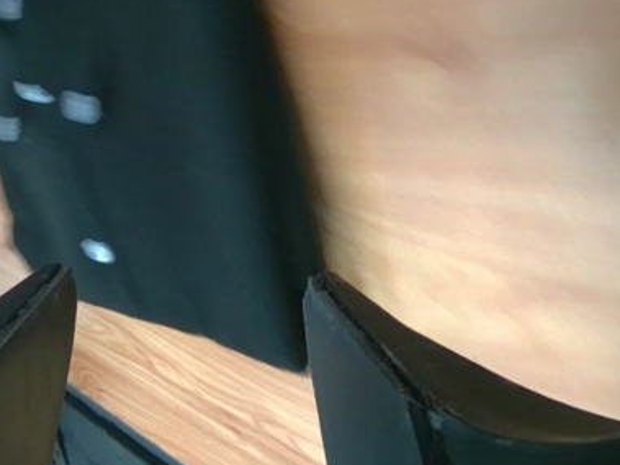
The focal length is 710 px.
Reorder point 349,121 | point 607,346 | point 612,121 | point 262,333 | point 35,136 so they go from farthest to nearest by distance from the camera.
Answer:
point 35,136 > point 262,333 > point 349,121 > point 607,346 > point 612,121

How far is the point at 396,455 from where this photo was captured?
0.280ft

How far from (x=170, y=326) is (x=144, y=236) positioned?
0.057 meters

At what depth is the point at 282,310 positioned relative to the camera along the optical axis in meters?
0.271

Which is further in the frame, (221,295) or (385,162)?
(221,295)

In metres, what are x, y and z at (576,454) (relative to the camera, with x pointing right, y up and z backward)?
(0.017, -0.014, -0.049)

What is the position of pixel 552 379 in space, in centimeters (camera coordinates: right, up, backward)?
(6.9, -4.2, -22.2)

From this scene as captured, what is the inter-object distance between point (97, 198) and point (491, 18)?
0.681ft

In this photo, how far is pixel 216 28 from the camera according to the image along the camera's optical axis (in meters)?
0.235

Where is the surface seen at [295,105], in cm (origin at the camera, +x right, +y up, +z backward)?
(-0.6, 4.5, -25.1)

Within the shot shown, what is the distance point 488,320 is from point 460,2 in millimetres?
96

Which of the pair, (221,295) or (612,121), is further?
(221,295)

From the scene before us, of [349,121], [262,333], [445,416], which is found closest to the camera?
[445,416]

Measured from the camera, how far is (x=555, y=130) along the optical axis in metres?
0.190

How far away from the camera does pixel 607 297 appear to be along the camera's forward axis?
19.9 centimetres

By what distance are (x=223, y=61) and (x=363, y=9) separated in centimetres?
5.2

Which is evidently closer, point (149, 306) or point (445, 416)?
point (445, 416)

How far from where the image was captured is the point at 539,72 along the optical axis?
0.612 feet

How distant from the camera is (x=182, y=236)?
0.293m

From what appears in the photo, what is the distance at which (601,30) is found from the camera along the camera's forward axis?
0.173 meters

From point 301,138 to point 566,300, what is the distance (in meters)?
0.101

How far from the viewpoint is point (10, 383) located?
3.81 inches

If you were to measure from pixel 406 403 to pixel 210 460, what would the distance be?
35.7 cm
